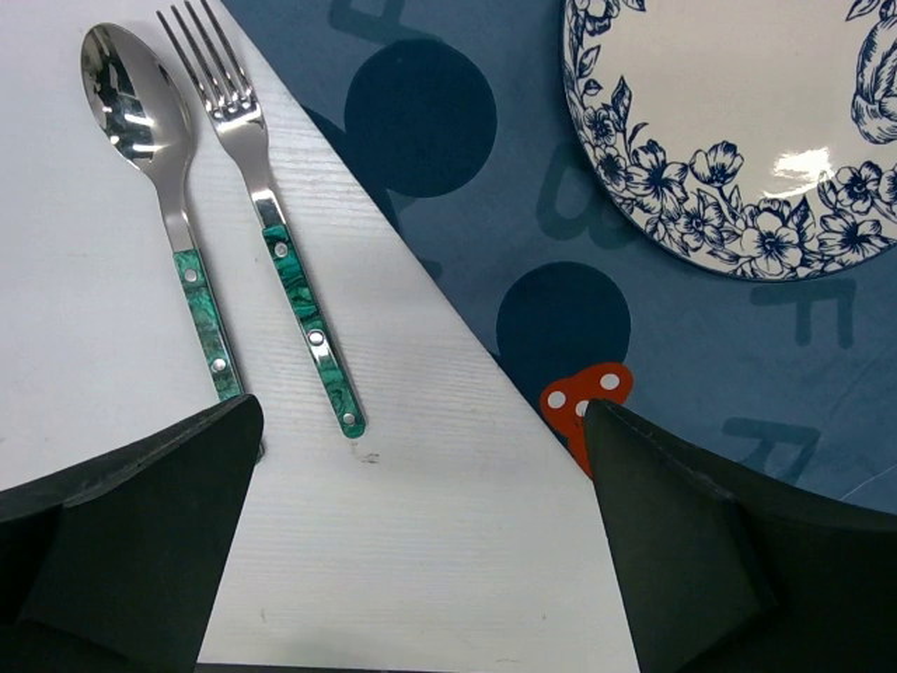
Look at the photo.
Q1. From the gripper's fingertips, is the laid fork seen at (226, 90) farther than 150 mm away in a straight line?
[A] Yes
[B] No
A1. [A]

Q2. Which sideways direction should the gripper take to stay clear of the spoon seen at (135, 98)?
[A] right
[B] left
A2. [A]

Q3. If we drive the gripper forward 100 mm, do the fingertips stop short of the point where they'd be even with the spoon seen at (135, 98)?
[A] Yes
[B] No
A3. [A]

